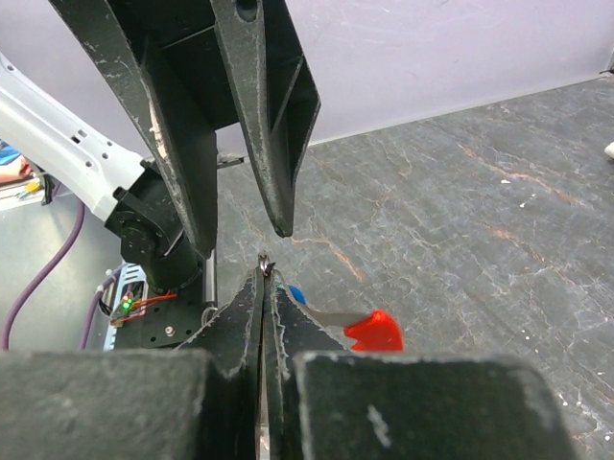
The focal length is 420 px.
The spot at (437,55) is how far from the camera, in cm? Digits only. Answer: 70.3
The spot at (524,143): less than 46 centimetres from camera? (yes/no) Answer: no
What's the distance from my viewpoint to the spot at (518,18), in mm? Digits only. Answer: 685
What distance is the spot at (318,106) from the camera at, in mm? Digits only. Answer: 194
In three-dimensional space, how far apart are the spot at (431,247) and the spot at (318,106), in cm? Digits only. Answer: 33.1
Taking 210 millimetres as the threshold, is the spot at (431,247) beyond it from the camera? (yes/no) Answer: yes
